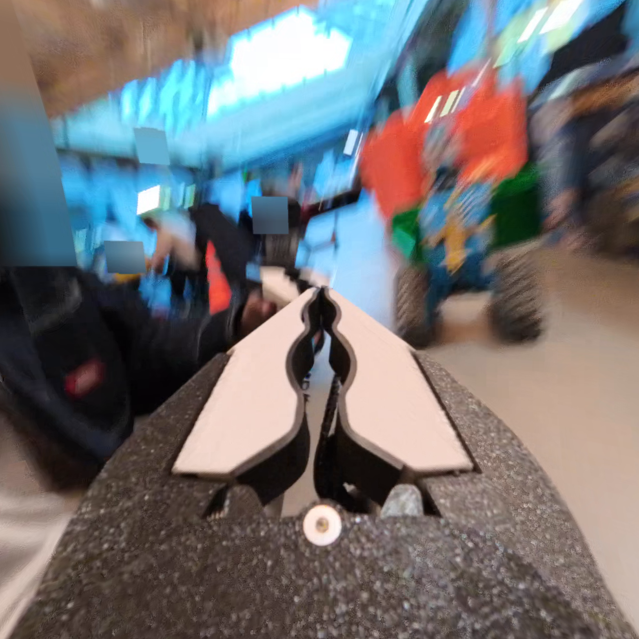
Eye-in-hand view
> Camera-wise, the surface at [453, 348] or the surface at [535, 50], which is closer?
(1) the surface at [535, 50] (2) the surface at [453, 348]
(2)
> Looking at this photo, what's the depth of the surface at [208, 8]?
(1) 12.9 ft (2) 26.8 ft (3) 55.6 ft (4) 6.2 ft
(1)
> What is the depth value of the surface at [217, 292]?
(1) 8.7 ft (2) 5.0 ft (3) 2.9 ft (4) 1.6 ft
(1)
